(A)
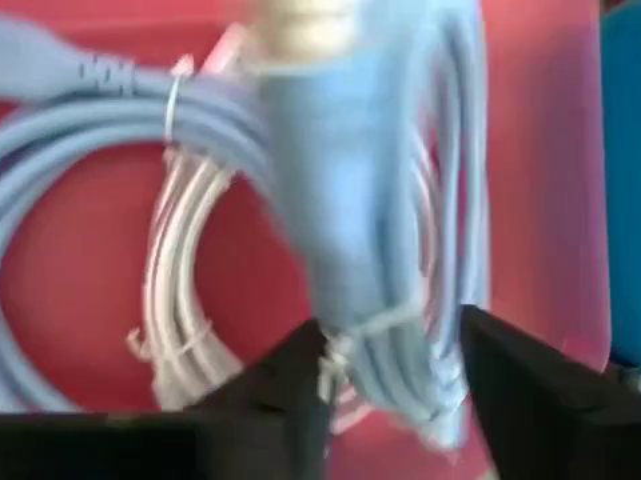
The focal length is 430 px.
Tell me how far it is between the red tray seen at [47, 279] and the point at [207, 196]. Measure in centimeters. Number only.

5.8

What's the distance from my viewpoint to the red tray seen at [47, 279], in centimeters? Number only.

14.5

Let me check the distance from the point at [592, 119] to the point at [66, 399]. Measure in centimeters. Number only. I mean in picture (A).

21.7

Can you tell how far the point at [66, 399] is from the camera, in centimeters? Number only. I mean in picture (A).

15.1

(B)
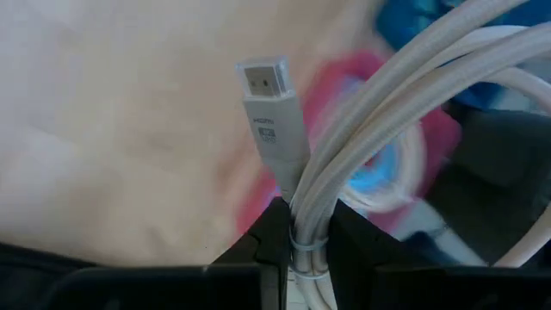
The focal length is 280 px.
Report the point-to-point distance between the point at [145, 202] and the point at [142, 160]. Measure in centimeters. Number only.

5.1

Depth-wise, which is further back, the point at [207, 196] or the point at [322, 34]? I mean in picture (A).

point at [207, 196]

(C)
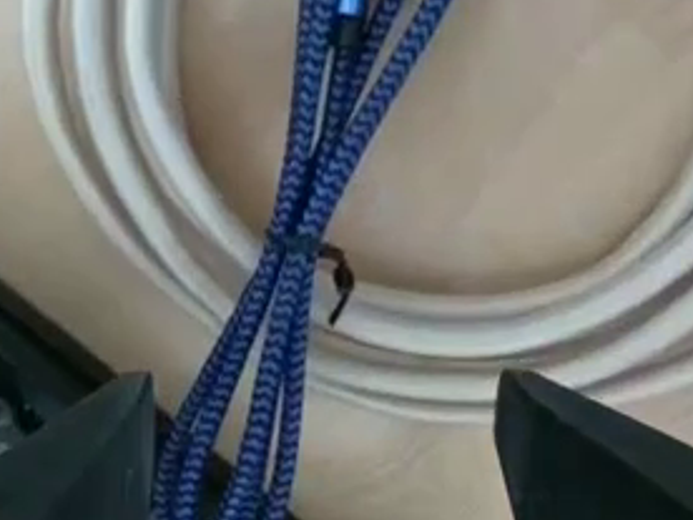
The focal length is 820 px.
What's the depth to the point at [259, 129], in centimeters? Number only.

16.8

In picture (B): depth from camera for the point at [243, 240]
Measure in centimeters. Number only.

7.0

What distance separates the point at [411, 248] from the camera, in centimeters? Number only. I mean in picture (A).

9.7

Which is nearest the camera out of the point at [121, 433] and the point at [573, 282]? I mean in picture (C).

point at [121, 433]

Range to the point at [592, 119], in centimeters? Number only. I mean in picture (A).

16.1

